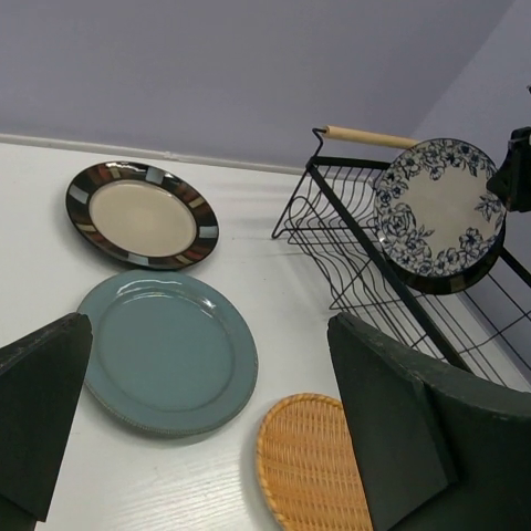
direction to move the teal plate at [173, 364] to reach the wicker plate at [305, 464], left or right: right
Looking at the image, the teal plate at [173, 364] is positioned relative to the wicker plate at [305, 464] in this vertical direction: up.
